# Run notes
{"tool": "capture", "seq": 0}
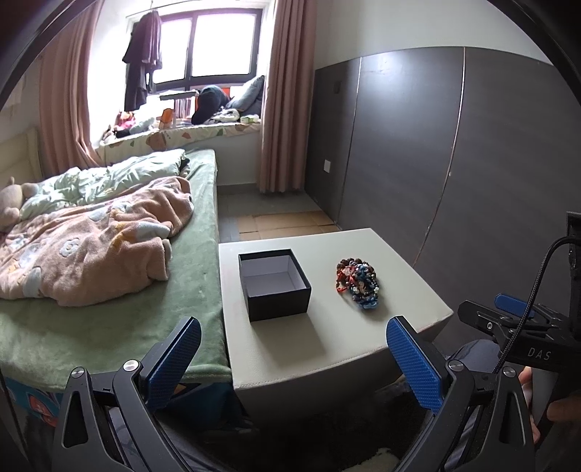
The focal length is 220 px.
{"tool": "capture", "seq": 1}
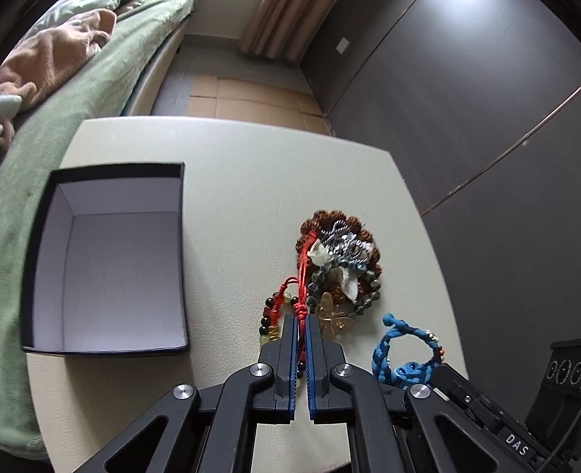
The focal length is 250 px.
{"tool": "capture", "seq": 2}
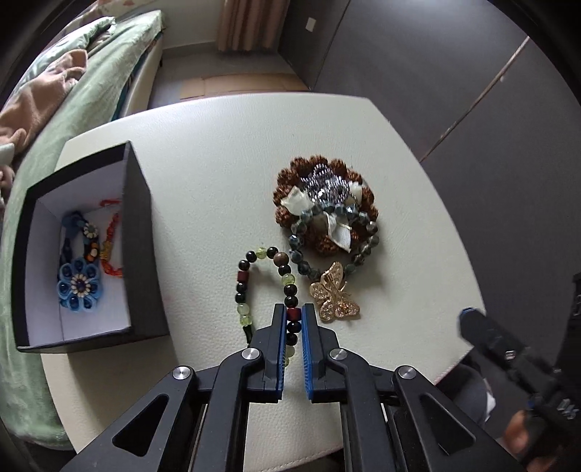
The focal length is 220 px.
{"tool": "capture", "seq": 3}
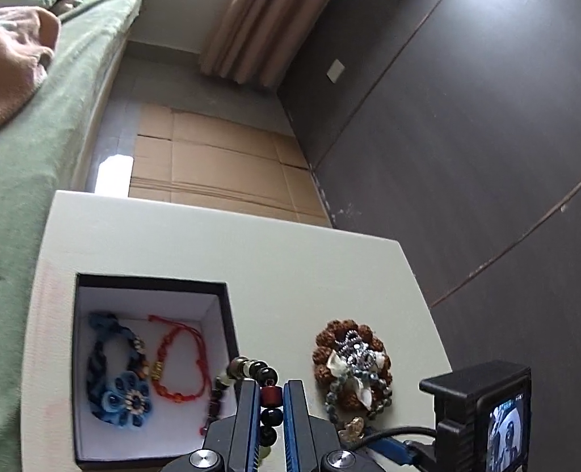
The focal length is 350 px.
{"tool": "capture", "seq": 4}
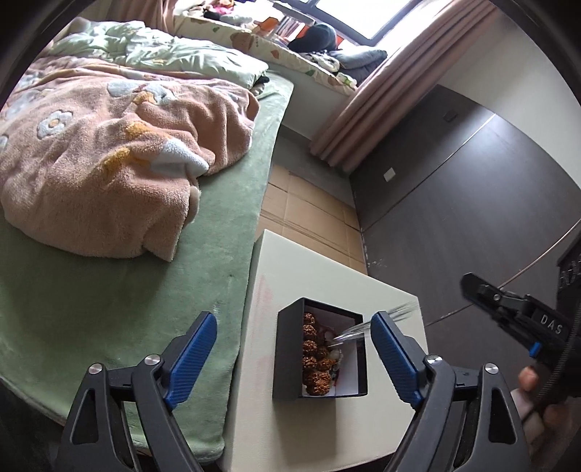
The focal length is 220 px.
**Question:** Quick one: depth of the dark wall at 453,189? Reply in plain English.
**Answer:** 33.6 inches or so.

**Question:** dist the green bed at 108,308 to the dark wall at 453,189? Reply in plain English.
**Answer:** About 49.3 inches apart.

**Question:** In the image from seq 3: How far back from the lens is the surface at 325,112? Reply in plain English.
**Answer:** Its depth is about 53.8 inches.

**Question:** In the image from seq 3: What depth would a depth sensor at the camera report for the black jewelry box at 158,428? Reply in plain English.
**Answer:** Roughly 7.7 inches from the viewpoint.

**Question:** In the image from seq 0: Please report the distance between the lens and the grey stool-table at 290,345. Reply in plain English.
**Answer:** Its depth is about 12.7 inches.

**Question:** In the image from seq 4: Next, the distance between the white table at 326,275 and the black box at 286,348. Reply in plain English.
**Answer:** Looks like 6.8 inches.

